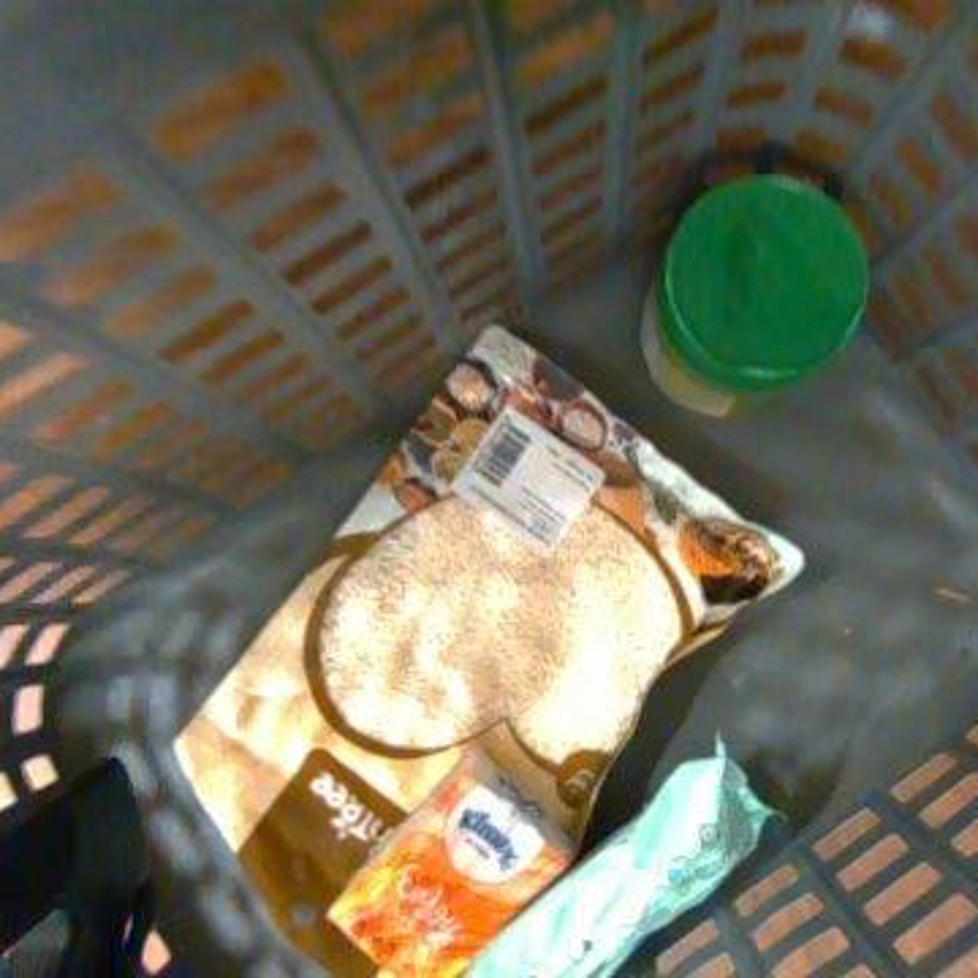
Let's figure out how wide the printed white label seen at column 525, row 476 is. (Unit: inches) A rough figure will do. 2in
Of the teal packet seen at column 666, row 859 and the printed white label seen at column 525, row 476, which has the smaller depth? The teal packet
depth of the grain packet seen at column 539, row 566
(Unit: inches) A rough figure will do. 13in
